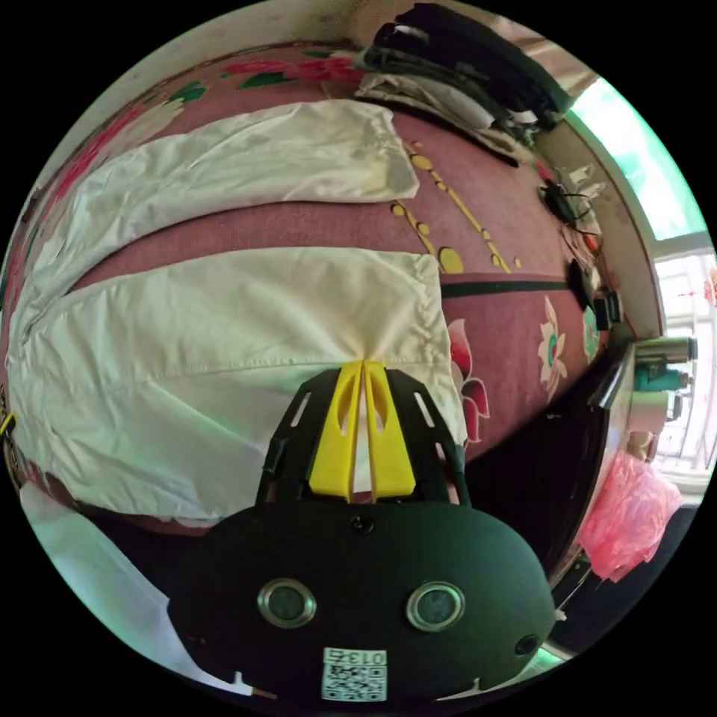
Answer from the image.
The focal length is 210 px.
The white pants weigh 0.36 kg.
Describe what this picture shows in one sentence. A black gripper with yellow fingertips is over a pair of white pants spread out on a pinkish floral bed, with a stack of folded clothes and a window beyond.
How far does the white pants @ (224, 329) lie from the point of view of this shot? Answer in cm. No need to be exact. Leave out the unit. 16
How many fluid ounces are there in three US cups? Three US cups hold 24 US fluid ounces.
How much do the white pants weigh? The white pants weigh 0.36 kg.
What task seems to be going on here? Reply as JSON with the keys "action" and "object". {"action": "folding", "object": "white pants"}
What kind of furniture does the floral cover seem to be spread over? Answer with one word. Bed
